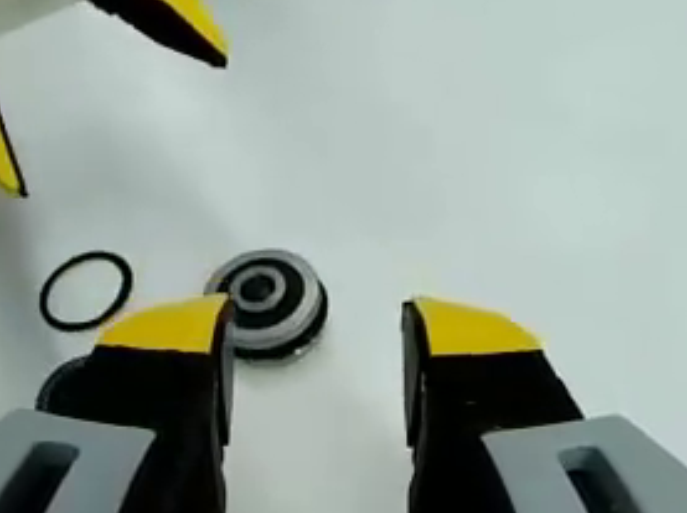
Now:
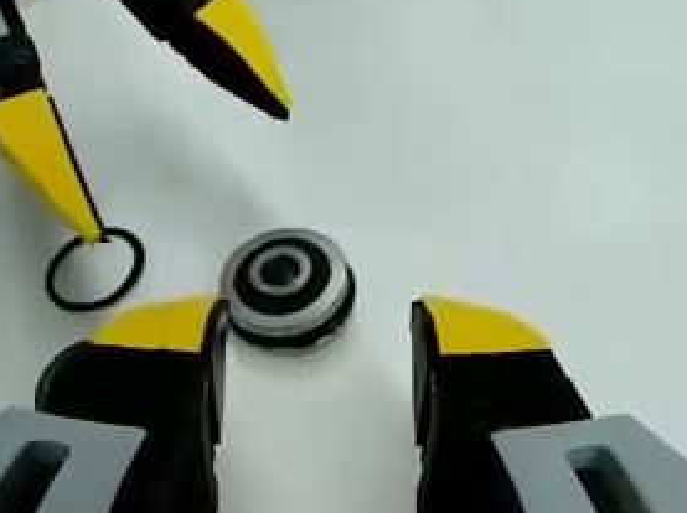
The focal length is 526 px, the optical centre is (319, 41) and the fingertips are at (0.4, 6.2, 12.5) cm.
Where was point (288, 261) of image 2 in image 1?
[265, 280]
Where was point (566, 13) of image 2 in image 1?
[534, 33]
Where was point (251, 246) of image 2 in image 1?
[230, 266]
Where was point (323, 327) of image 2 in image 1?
[298, 339]
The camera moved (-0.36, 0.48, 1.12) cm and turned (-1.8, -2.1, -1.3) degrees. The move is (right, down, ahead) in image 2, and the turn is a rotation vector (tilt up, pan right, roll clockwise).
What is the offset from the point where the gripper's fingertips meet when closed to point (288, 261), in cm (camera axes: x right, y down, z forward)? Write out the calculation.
Match in image 1: (265, 280)
Lens distortion: too large to triangulate
Depth ≈ 15.4 cm
Right of the camera ≈ -0.9 cm
Down from the camera ≈ 6.9 cm
Offset = (right, down, depth) - fingertips = (-0.9, 6.9, 15.4) - (0.4, 6.2, 12.5) = (-1.3, 0.7, 2.9) cm
Between the fingers? no
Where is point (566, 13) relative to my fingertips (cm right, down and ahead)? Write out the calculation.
Match in image 1: (534, 33)
Lens distortion: too large to triangulate
Depth ≈ 30.8 cm
Right of the camera ≈ 15.8 cm
Down from the camera ≈ -1.8 cm
Offset = (right, down, depth) - fingertips = (15.8, -1.8, 30.8) - (0.4, 6.2, 12.5) = (15.4, -8.0, 18.3) cm
Between the fingers? no
